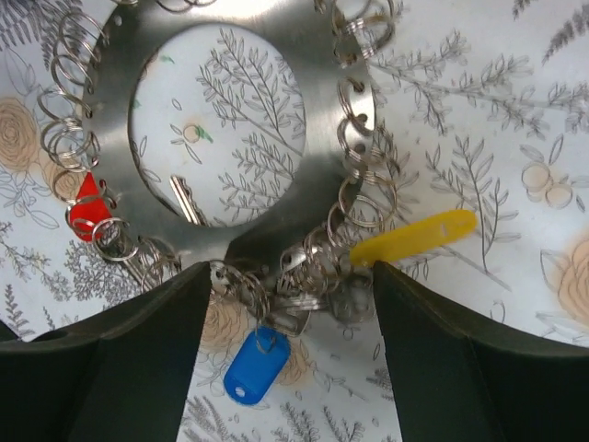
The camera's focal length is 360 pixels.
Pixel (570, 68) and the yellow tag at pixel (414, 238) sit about 0.076 m from each other.
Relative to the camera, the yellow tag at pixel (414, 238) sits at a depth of 0.143 m.
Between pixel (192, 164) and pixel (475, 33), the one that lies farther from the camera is pixel (192, 164).
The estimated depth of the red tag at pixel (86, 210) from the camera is 0.190 m.
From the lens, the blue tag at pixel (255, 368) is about 0.170 m away.
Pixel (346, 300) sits 0.159 m from the camera.
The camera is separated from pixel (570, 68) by 0.120 m.
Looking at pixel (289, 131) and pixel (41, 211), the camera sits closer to pixel (289, 131).
